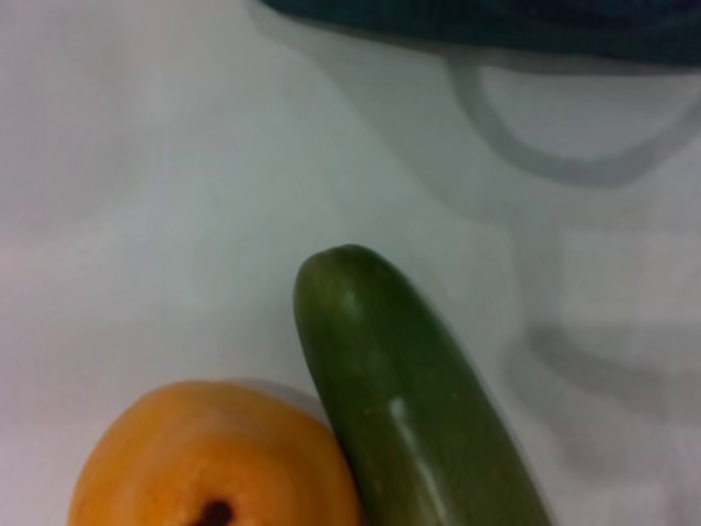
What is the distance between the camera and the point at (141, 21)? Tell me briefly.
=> The point at (141, 21) has a depth from the camera of 21.4 inches.
